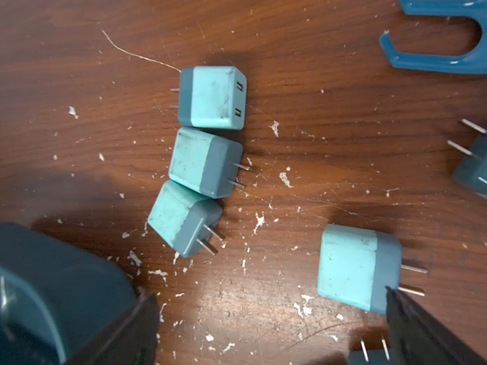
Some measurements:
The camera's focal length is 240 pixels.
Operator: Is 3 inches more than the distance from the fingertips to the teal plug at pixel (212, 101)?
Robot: no
